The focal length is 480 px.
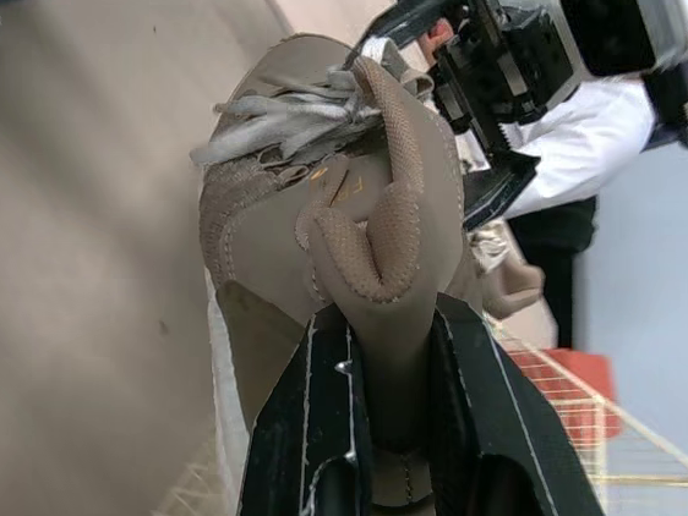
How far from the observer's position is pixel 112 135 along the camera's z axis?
27.7cm

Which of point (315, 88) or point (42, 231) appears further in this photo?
point (42, 231)

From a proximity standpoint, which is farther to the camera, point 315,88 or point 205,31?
point 205,31

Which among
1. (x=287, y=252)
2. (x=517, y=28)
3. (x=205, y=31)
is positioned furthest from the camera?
(x=205, y=31)

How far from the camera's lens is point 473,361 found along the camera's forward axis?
0.219 ft

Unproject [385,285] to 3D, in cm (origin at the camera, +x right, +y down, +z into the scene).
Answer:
(0.6, 0.4, 7.2)

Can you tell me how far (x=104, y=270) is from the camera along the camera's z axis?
0.256 metres

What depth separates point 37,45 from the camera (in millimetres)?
255

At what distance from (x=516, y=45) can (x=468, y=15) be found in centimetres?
2.5

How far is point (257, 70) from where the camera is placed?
19.1 centimetres

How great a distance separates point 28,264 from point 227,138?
14.7 cm

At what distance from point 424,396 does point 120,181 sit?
25.2cm

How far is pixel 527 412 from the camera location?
6.3 centimetres

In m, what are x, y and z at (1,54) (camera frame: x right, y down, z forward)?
(-0.173, -0.103, 0.241)

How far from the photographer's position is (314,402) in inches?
2.49

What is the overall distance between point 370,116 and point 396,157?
44mm

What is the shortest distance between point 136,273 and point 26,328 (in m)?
0.062

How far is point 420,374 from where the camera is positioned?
7.6 cm

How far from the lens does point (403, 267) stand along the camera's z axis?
73mm

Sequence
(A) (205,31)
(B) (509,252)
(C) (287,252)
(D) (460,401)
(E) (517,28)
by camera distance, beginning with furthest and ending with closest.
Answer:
(B) (509,252)
(A) (205,31)
(E) (517,28)
(C) (287,252)
(D) (460,401)

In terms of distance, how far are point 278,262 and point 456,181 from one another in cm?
4.5

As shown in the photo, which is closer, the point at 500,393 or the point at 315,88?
the point at 500,393

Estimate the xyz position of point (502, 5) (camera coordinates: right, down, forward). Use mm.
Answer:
(72, -114, 215)
